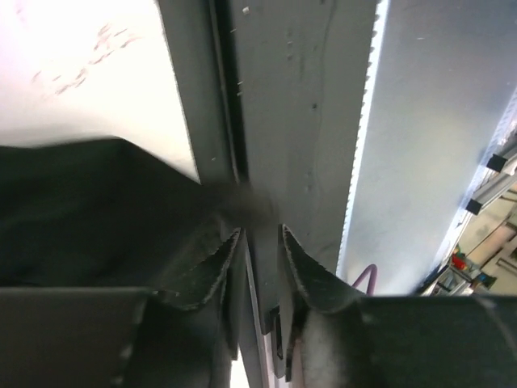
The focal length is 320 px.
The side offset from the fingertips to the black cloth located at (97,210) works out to 3.5 in left.
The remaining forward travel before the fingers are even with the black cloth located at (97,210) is 0.8 in.
